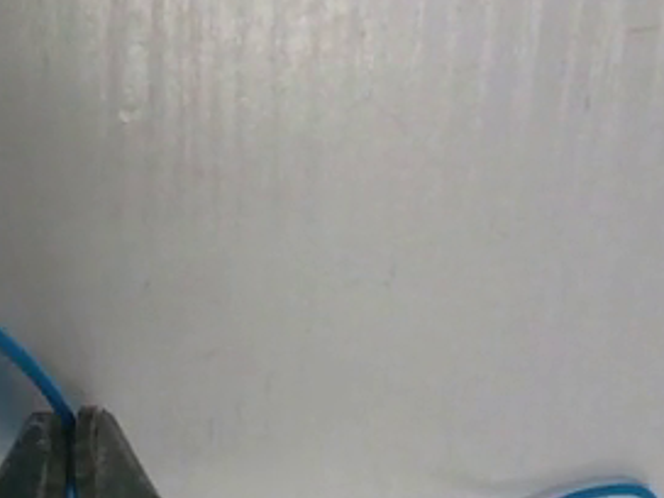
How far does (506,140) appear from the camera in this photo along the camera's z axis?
160 mm

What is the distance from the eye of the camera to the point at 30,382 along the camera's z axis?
146mm

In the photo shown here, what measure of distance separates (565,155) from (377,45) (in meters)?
0.033

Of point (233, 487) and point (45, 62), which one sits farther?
point (233, 487)

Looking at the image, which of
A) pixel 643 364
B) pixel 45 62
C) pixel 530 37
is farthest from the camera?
pixel 643 364

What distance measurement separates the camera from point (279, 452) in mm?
162

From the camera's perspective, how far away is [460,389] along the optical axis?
17.0cm

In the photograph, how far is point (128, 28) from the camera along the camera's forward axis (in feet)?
0.452

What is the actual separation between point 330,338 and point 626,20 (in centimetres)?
6.0

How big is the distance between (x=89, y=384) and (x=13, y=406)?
0.45 inches

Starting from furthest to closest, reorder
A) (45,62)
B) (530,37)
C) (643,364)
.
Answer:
(643,364), (530,37), (45,62)

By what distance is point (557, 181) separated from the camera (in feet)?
0.540

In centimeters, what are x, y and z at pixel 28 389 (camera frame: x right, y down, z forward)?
(-4.4, 2.0, 14.6)

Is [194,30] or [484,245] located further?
[484,245]

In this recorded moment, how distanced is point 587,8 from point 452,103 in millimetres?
22

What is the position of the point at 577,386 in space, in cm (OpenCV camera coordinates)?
(3.7, 2.2, 17.6)

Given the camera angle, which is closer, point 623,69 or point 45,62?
point 45,62

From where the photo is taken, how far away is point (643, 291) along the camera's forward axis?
175mm

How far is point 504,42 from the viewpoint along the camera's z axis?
0.156 metres

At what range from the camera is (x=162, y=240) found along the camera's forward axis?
0.147m

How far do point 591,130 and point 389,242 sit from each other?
0.033m

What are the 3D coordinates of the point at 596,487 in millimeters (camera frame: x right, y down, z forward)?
(41, 39, 183)
